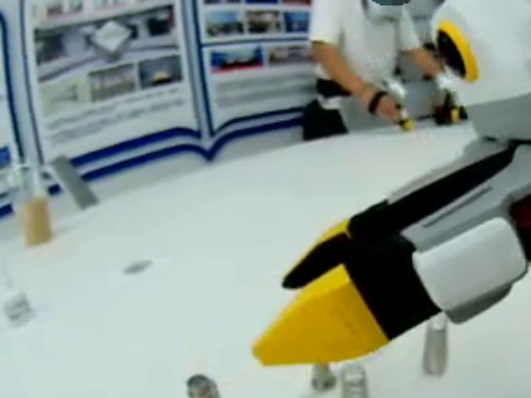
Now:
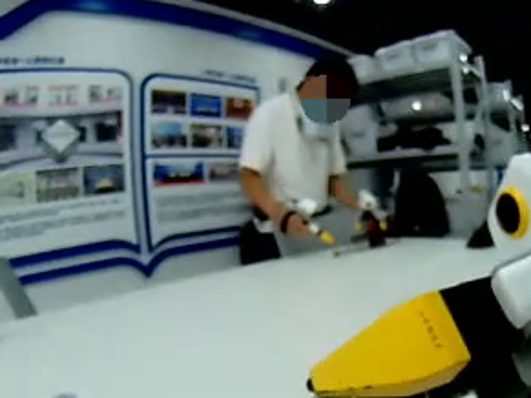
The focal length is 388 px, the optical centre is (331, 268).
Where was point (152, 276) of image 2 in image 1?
[215, 159]
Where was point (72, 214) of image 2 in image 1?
[129, 108]
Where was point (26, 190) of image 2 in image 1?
[80, 93]
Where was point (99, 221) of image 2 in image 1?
[158, 112]
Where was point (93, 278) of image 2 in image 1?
[155, 167]
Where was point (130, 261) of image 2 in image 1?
[192, 148]
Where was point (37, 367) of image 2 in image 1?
[106, 247]
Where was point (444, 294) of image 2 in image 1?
moved
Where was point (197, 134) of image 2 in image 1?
[254, 20]
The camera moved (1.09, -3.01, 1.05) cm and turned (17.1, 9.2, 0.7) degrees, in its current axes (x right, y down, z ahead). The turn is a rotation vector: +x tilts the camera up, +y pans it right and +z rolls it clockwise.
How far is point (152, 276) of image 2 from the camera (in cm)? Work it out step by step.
In image 1: (215, 159)
Lens distortion: too large to triangulate
Depth ≈ 221.9 cm
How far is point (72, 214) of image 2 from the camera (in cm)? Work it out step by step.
In image 1: (129, 108)
Lens distortion: too large to triangulate
Depth ≈ 177.4 cm
